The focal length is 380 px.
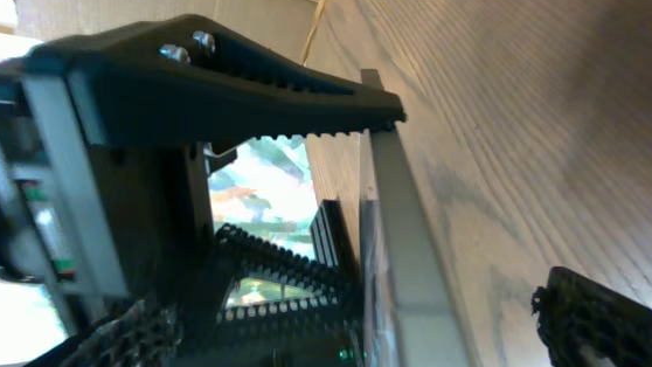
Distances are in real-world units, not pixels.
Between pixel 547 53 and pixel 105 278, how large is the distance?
0.252m

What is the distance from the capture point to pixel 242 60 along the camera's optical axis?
0.371 ft

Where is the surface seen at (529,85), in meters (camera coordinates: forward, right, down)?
(0.233, 0.130, -0.062)

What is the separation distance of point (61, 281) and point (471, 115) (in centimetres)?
26.5

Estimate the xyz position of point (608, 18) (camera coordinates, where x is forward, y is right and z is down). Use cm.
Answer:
(19.0, 14.9, -8.7)

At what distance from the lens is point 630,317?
2.58 inches

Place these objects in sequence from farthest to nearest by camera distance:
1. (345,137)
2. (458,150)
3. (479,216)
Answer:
(345,137) → (458,150) → (479,216)

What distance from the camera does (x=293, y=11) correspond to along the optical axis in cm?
67.9

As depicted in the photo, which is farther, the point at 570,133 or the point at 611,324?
the point at 570,133

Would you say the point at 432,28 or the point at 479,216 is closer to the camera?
the point at 479,216

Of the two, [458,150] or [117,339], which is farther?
[458,150]

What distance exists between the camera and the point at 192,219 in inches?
5.87

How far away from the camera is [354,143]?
0.481 meters

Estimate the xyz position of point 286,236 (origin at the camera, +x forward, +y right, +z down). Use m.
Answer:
(1.164, -0.117, 0.160)

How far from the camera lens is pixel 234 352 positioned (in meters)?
0.139

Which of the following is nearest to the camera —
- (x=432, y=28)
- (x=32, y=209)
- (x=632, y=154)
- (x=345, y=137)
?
(x=32, y=209)

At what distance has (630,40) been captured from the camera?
0.178 m

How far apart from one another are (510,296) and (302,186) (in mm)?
806

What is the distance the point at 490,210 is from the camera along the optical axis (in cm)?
25.5

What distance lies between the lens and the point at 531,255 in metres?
0.221

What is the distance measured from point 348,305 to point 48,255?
0.101 meters

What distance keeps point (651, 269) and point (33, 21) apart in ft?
2.793

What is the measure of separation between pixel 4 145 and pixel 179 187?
0.060 m
